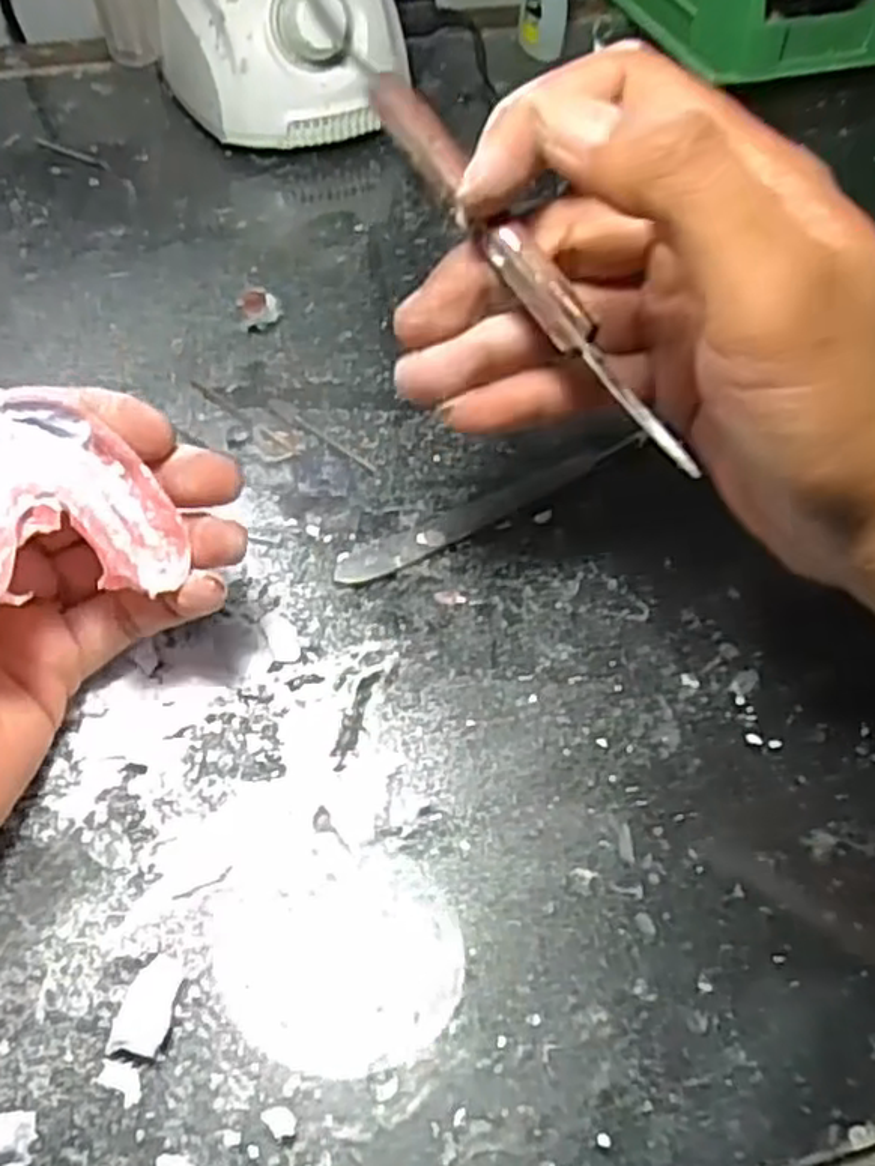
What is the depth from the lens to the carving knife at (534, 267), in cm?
22.6
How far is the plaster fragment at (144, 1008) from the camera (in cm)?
21.6
